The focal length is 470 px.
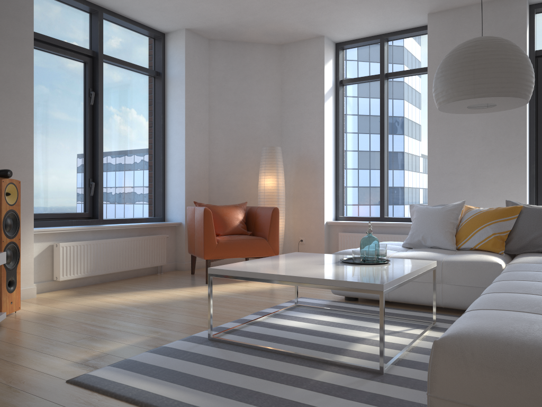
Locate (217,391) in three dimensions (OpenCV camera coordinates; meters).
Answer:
(-0.23, 0.82, 2.05)

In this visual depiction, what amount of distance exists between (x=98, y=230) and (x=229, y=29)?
293 cm

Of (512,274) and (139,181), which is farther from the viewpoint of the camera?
(139,181)

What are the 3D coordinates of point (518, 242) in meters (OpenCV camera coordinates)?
(2.02, 0.32, 3.82)

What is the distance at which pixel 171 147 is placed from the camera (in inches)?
234

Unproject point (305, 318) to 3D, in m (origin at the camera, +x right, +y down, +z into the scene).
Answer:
(0.25, 0.82, 3.36)

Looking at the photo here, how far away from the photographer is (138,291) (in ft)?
14.7

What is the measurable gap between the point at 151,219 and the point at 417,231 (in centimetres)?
320

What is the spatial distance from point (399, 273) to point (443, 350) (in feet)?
3.87

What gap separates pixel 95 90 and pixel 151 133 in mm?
954

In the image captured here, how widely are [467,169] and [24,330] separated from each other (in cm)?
446

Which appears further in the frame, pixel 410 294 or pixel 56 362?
pixel 410 294

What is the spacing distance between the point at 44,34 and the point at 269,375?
166 inches

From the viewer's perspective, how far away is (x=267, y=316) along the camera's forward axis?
3.36 meters

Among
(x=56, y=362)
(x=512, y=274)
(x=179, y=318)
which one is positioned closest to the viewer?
(x=56, y=362)

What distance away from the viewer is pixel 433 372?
4.80 ft

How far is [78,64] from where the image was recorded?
5073 millimetres

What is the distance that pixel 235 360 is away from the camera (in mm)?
2464

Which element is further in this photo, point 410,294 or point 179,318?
point 410,294

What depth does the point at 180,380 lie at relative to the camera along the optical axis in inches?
85.5

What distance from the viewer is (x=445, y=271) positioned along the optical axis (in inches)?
138

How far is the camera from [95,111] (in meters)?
5.17

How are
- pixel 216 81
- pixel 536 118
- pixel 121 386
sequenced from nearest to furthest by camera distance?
pixel 121 386 → pixel 536 118 → pixel 216 81
